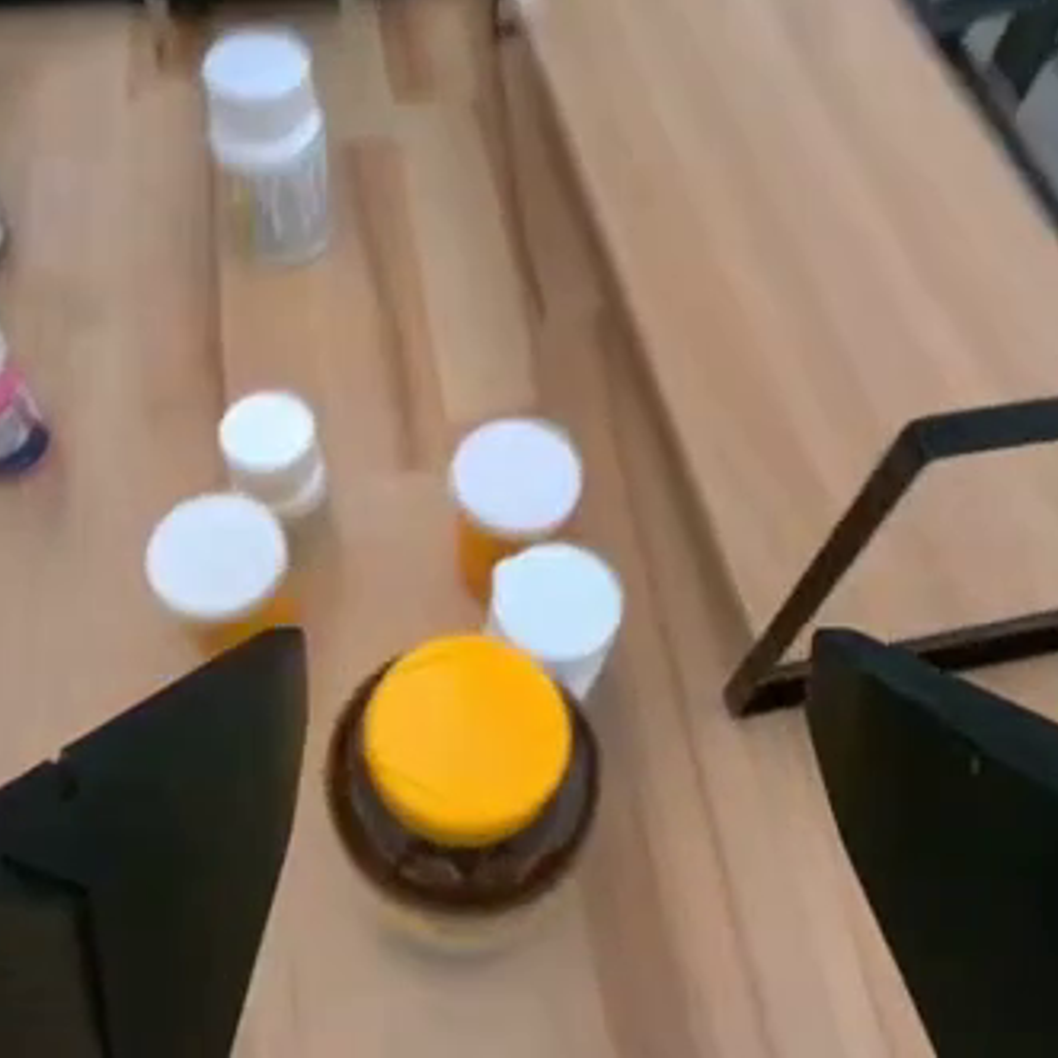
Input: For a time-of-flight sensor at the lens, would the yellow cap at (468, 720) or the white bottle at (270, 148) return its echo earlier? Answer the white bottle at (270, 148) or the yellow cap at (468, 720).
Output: The yellow cap.
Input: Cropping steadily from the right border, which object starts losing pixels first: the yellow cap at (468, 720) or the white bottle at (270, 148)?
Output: The yellow cap.
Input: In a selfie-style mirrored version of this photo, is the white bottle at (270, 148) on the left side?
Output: No.
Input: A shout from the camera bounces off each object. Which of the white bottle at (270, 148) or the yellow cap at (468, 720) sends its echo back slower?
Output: The white bottle.
